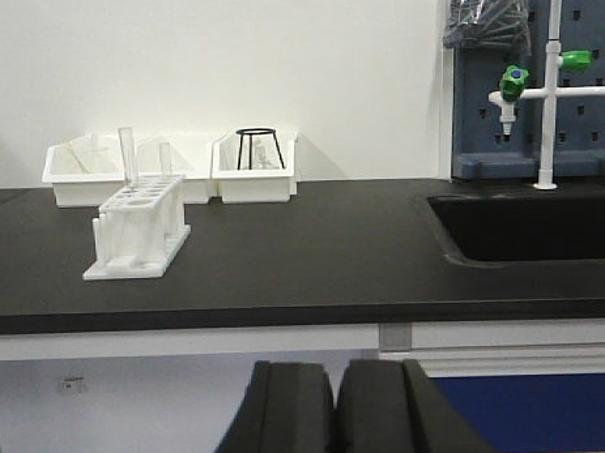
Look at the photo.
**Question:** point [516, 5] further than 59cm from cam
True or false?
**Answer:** True.

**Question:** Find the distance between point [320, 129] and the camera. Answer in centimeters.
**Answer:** The depth is 143.7cm.

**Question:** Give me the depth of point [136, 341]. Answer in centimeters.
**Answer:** It's roughly 75.8cm from the lens.

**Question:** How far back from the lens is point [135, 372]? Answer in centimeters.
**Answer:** The depth is 118.2cm.

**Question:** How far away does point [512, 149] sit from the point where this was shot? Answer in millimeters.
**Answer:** It's 1398mm away.

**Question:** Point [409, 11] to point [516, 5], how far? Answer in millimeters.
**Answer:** Close to 218mm.

